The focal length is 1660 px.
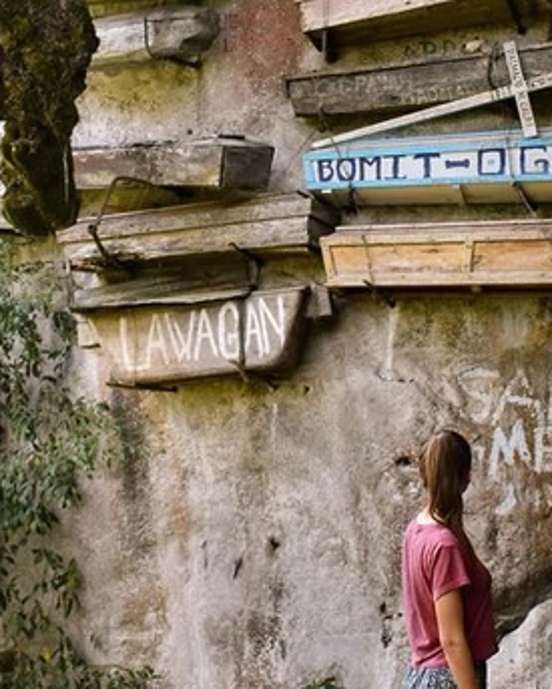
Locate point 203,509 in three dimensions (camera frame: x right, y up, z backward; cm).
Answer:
(-45, -104, -1075)

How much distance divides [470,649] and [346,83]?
5586mm

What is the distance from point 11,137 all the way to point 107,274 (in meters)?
1.46

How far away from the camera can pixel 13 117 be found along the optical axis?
9.50 meters

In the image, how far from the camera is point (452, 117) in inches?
389

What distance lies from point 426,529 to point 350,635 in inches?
204

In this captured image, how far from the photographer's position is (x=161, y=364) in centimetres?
1058

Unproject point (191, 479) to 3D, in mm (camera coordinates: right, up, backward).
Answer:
(-534, -857, -10817)

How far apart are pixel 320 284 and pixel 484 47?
1.78 metres

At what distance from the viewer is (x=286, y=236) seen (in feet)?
33.2

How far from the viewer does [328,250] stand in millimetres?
9962

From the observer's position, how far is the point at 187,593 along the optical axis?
10823 millimetres

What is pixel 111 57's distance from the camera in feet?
35.8

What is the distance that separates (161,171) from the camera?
34.1 feet

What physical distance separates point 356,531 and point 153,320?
1862mm

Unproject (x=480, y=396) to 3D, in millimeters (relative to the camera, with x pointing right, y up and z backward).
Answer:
(1223, -312, -9902)

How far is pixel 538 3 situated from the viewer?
966 centimetres

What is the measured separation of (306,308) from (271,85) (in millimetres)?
1548
